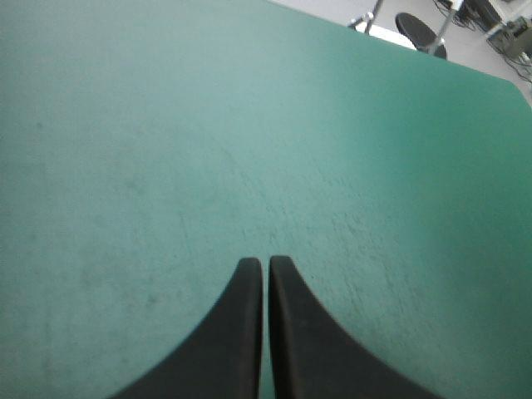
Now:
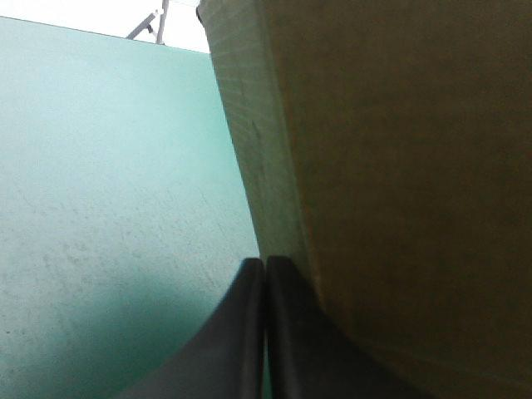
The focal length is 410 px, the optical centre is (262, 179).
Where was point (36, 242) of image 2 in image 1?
[325, 212]
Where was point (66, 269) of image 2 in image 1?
[346, 243]
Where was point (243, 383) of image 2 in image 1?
on the gripper
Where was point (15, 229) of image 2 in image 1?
[310, 196]
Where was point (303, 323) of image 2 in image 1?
on the gripper
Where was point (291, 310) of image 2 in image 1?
on the gripper
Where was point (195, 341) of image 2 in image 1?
on the gripper
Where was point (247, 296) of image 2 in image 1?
on the gripper
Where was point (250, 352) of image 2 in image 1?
on the gripper
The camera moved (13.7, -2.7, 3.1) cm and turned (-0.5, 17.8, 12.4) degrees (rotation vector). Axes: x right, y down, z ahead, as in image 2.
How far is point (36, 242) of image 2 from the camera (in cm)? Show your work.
Match in image 1: (325, 212)
Lens distortion: small
Corrected for the turn = (325, 212) rotated by (0.5, -17.8, -12.4) degrees = (203, 208)
Parallax in x = 203 - 36 = 167 px
Pixels from centre = 203 - 262 = -59 px
Depth = (focal length * move right - pixels from centre * move ahead) / parallax = (410 * 13.7 - (-59) * 3.1) / 167 = (5617 - (-182.9)) / 167 = 5799.9 / 167 = 34.7 cm
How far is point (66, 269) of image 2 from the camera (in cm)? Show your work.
Match in image 1: (346, 243)
Lens distortion: small
Corrected for the turn = (346, 243) rotated by (0.5, -17.8, -12.4) degrees = (229, 233)
Parallax in x = 229 - 66 = 163 px
Pixels from centre = 229 - 262 = -33 px
Depth = (focal length * move right - pixels from centre * move ahead) / parallax = (410 * 13.7 - (-33) * 3.1) / 163 = (5617 - (-102.3)) / 163 = 5719.3 / 163 = 35.1 cm
